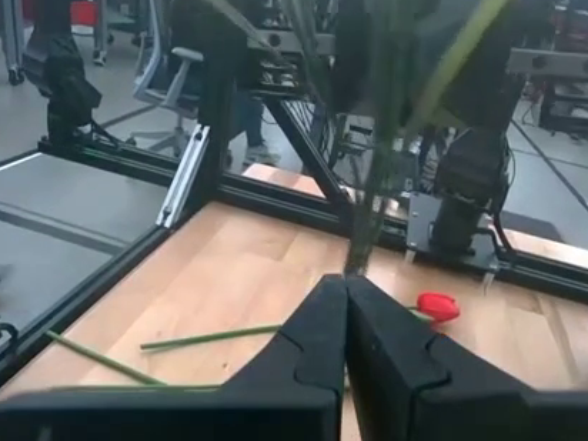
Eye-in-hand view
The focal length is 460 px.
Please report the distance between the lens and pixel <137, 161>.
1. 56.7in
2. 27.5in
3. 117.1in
2.

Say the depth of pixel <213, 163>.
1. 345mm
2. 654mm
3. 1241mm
2.

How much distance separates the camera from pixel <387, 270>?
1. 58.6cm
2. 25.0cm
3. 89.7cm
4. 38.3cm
1.

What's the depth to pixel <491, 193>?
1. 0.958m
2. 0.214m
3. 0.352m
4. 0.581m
4.

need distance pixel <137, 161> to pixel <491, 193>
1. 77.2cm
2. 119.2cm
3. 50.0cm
3.

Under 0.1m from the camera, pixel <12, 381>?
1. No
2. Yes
1.

